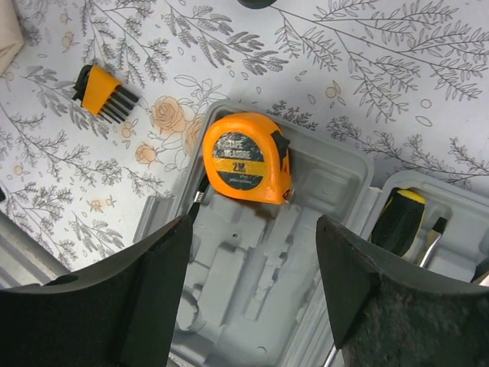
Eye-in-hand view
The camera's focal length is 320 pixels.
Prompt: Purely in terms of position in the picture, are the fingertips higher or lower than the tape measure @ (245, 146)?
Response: Lower

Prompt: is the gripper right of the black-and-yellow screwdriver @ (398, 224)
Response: No

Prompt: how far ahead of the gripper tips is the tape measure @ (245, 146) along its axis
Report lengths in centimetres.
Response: 7 centimeters

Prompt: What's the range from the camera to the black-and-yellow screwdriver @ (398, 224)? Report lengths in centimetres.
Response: 19 centimeters

